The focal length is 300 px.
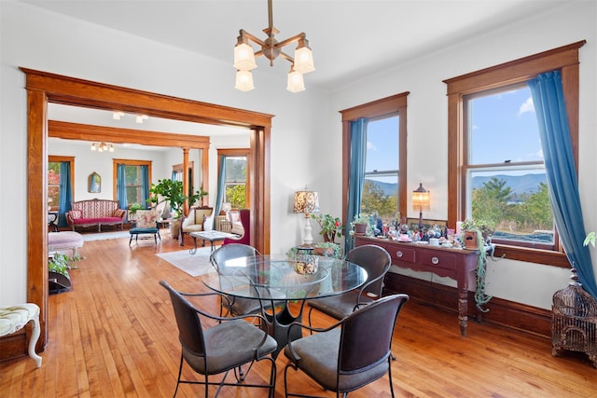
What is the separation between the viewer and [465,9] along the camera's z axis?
105 inches

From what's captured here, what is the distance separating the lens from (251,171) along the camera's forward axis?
13.6 feet

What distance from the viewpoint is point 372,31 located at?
9.88ft

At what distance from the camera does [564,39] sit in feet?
8.62

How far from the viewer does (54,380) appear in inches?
86.2

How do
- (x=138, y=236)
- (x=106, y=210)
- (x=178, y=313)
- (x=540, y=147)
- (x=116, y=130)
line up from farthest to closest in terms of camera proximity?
1. (x=106, y=210)
2. (x=138, y=236)
3. (x=116, y=130)
4. (x=540, y=147)
5. (x=178, y=313)

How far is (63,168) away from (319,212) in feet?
31.9

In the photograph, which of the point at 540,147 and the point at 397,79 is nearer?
the point at 540,147

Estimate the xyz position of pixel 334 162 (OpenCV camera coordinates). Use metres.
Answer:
(0.57, -0.58, 4.77)

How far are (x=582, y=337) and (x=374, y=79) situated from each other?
3517mm

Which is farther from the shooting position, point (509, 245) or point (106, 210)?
point (106, 210)

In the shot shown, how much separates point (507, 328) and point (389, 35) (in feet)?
10.5

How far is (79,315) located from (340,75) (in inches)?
173

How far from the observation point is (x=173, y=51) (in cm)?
329

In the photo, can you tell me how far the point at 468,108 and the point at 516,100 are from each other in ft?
1.46

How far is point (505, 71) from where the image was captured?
2984mm

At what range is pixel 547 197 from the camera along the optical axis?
111 inches

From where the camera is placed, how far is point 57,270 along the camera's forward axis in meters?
4.19

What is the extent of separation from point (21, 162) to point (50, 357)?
5.45ft

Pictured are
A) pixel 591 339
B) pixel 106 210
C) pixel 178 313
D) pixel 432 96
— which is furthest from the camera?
pixel 106 210

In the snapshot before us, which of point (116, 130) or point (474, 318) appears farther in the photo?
point (116, 130)

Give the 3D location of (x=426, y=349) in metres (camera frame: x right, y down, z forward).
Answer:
(1.11, 1.31, 2.57)

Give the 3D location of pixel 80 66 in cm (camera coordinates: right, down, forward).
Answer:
(-202, -123, 276)
